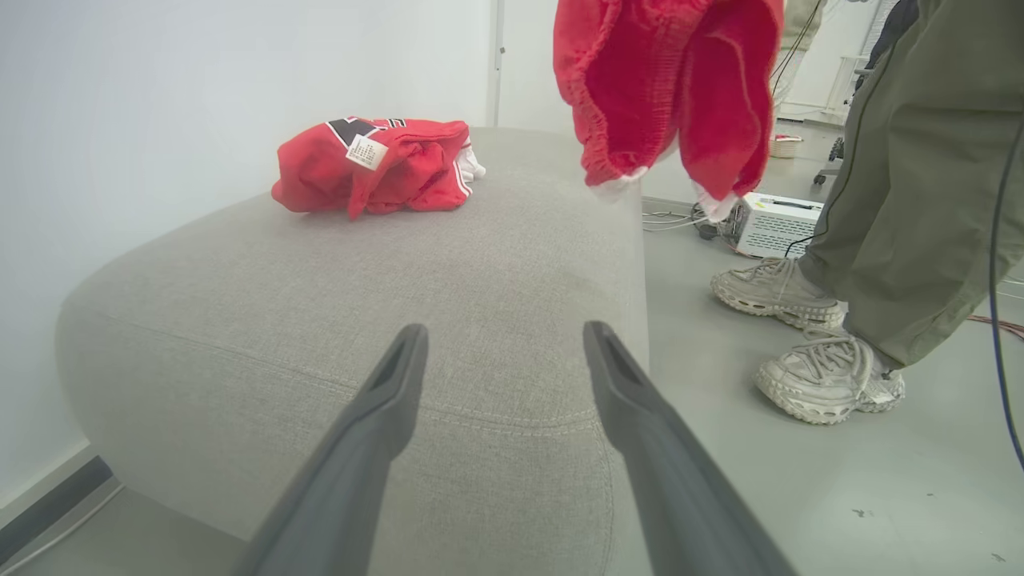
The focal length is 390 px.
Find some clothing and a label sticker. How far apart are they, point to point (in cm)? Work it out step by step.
Clothing: pixel (342, 173), depth ≈ 37.2 cm
Label sticker: pixel (368, 150), depth ≈ 36.8 cm
Offset across the image ≈ 3.3 cm
Depth offset = 37.2 − 36.8 = 0.4 cm
Total distance = √(offset across the image² + depth offset²) = √(3.3² + 0.4²) = 3.3 cm
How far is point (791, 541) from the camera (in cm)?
50.1
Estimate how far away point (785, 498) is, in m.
0.561
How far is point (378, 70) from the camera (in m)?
0.917
